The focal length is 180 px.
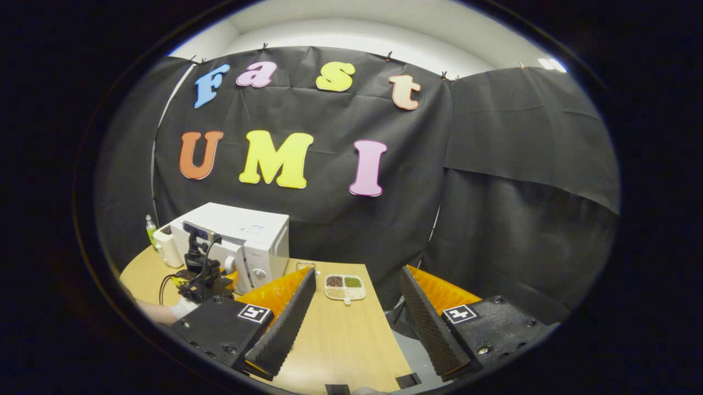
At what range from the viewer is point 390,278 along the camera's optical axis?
1038 mm

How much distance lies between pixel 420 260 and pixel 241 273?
101.5cm

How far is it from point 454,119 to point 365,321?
46.81 inches

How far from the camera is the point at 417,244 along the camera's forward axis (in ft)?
3.24

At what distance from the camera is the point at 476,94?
0.58m

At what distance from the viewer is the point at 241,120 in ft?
2.21

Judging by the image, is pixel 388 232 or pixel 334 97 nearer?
pixel 334 97

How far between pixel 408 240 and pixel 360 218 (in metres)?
0.34

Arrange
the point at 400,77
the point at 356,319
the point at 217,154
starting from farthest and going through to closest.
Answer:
the point at 400,77 > the point at 217,154 > the point at 356,319

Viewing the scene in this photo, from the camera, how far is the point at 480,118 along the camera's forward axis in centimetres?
59.8

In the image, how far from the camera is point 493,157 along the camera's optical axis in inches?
22.19

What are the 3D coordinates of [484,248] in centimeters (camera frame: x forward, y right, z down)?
(58.1, 57.3, 23.3)

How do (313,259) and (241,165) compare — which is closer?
(241,165)

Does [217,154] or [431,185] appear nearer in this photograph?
[217,154]

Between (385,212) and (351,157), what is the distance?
0.37m

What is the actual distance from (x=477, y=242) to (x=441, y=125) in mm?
742

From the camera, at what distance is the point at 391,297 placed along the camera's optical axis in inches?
43.57

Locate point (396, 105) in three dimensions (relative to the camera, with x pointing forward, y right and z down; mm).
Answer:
(792, 229, -593)

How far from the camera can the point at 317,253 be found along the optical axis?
0.92 meters

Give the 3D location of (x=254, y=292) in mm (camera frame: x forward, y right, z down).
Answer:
(89, -68, 70)

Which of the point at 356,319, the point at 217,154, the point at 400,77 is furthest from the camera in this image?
the point at 400,77

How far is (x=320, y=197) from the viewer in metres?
0.85

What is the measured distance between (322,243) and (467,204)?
78.7 centimetres
